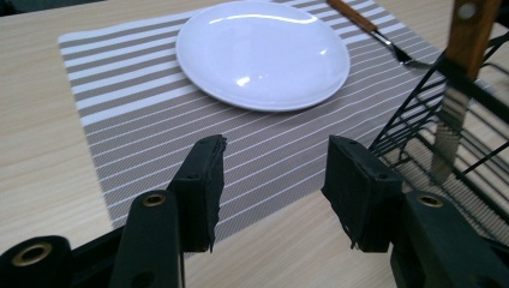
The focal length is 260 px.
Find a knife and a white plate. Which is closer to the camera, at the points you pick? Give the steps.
Knife: pixel (460, 49), depth ≈ 11.6 cm
White plate: pixel (262, 55), depth ≈ 31.2 cm
Comparison: 11.6 < 31.2
Closer: knife
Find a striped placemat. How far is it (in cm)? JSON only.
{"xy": [147, 113], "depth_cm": 25.3}
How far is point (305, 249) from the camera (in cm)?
19.6
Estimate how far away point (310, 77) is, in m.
0.30
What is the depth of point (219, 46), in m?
0.31
